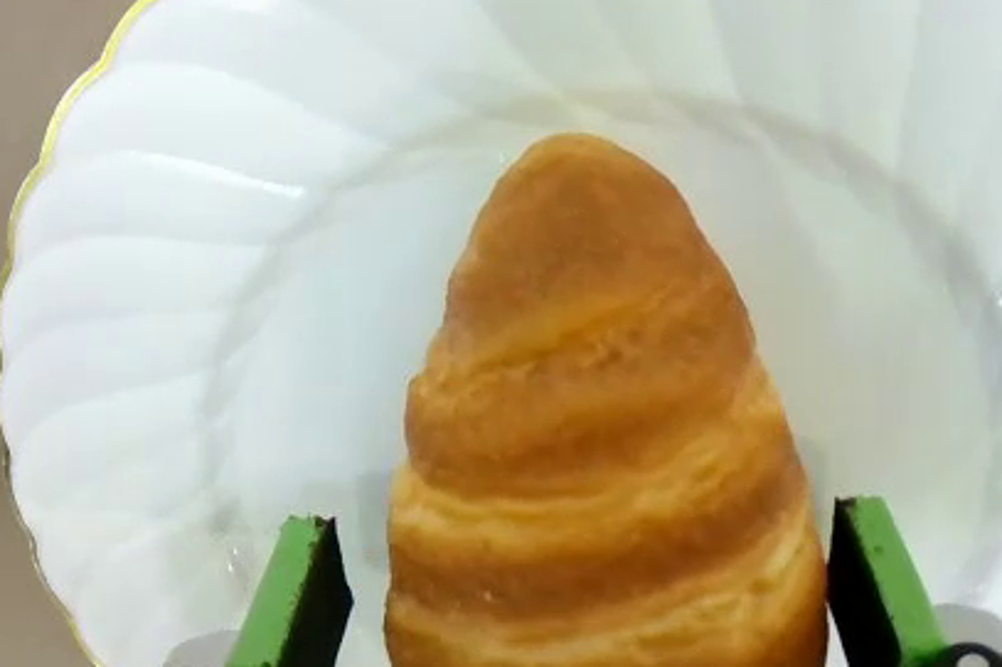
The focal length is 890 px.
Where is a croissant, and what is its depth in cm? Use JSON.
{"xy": [601, 491], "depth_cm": 10.6}
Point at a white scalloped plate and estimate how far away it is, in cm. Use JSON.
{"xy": [936, 124], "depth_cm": 11.5}
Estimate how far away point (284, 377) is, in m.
0.140
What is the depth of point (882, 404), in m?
0.134
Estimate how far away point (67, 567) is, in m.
0.150
